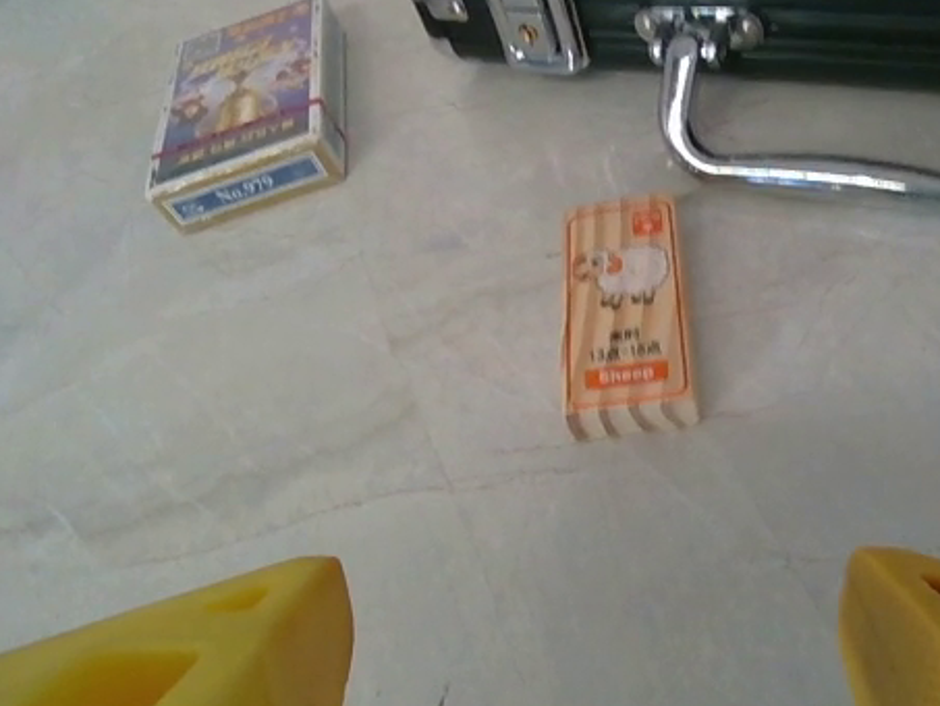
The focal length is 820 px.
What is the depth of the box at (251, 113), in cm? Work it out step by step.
True size ≈ 6.5 cm
Endpoints: (155, 147), (343, 82)
Apparent size = √((343 − 155)² + (147 − 82)²) = 199 px
Depth = focal length × true size / apparent size = 820 × 6.5 / 199 = 26.8 cm
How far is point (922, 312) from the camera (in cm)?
18.5
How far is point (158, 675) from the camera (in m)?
0.072
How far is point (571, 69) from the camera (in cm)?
24.8
